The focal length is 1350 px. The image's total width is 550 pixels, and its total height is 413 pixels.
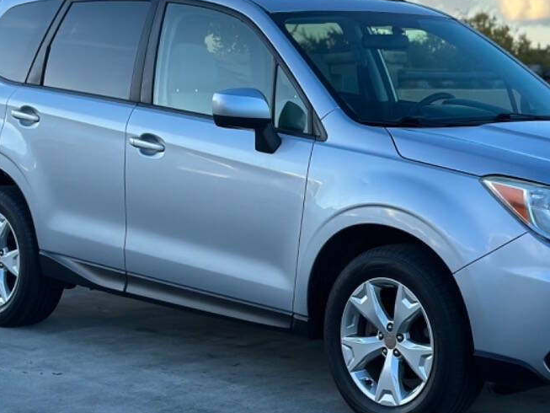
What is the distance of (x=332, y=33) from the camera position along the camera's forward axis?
20.5 ft

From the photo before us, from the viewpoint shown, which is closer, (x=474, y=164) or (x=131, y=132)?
(x=474, y=164)

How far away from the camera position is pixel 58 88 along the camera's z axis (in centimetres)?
719

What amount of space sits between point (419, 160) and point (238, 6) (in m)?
1.44

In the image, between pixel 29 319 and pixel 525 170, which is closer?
pixel 525 170

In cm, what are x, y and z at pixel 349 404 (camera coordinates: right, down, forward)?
(31, 82, 560)

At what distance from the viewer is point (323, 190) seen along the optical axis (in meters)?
5.65

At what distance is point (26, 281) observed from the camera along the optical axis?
7.25 m

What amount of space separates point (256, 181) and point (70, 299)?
285 centimetres

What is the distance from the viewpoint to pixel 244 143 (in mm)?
6019

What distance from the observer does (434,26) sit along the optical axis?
678cm

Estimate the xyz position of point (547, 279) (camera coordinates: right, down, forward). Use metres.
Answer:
(1.01, 0.27, 4.94)

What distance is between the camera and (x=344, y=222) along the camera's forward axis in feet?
18.2

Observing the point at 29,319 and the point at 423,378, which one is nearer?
the point at 423,378

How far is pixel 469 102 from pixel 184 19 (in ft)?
4.83

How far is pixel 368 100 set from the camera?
19.5 ft

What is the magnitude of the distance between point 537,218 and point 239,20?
1969mm

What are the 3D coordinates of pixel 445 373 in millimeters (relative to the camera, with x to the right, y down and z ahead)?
(658, 644, 5185)

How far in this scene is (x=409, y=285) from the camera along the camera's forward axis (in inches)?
208

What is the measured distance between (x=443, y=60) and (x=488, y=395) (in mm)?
1646

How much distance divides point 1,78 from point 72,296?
63.9 inches
